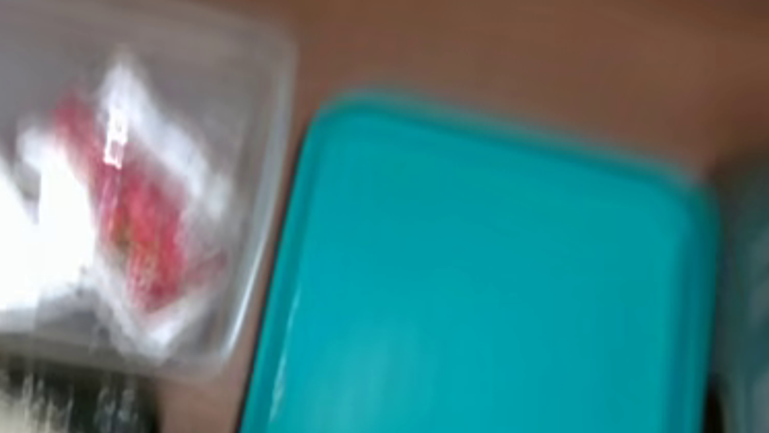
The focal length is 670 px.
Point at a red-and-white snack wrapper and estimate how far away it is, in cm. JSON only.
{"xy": [139, 157], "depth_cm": 40.8}
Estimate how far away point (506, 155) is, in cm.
48.3
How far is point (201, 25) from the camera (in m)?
0.390
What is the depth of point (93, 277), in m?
0.395
